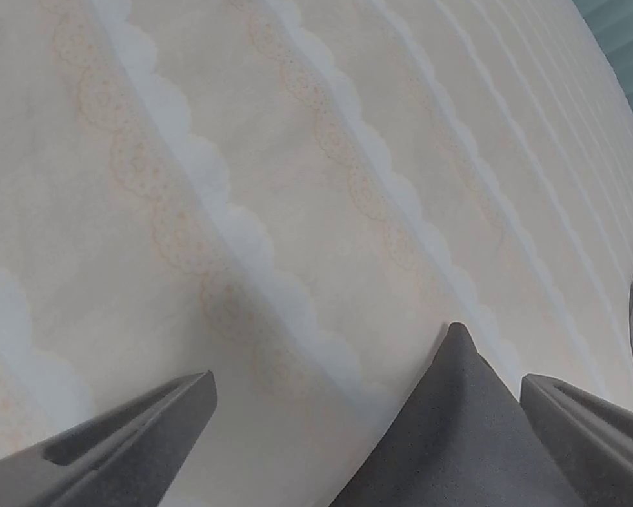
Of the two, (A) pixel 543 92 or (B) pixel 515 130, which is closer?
(B) pixel 515 130

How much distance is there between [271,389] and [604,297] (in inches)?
13.25

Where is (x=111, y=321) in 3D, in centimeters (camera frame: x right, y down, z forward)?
(-6.3, 2.1, 9.6)

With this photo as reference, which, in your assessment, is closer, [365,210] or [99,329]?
[99,329]

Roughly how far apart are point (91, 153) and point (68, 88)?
0.027m

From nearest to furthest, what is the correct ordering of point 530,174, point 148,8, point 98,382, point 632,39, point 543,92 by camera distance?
point 98,382 → point 148,8 → point 530,174 → point 543,92 → point 632,39

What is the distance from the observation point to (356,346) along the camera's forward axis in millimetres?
133

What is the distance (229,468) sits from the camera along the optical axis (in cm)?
10.2

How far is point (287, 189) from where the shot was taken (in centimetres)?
13.1

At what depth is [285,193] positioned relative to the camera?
0.428 ft

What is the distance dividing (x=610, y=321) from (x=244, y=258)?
365 mm

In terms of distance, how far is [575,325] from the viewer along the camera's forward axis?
0.726 feet

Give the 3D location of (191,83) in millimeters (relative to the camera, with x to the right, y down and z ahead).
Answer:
(-50, -65, 119)

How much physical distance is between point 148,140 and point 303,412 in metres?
0.111

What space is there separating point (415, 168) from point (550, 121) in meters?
0.234

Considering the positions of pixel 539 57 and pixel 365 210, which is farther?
pixel 539 57

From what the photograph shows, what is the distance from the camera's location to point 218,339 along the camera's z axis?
0.362 feet

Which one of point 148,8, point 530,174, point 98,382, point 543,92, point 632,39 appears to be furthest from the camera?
point 632,39

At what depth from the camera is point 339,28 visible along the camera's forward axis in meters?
0.157

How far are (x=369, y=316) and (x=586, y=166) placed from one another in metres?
0.355

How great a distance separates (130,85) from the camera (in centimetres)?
10.8

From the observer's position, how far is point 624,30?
2.466 feet

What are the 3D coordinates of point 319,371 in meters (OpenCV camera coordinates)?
(0.000, 0.044, 0.124)
